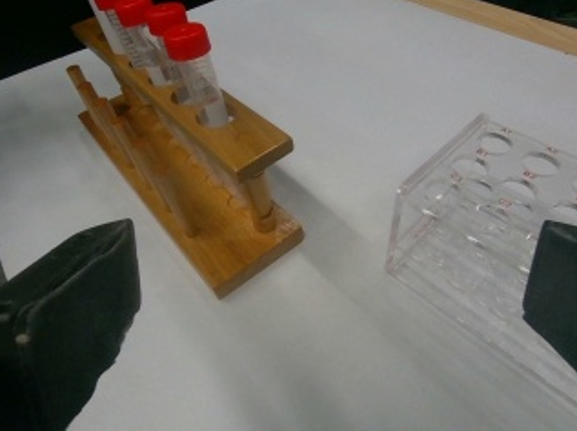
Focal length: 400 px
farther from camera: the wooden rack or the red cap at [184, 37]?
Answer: the wooden rack
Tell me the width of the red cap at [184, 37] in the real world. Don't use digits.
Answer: two centimetres
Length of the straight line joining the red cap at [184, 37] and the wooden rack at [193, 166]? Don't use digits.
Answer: thirteen centimetres
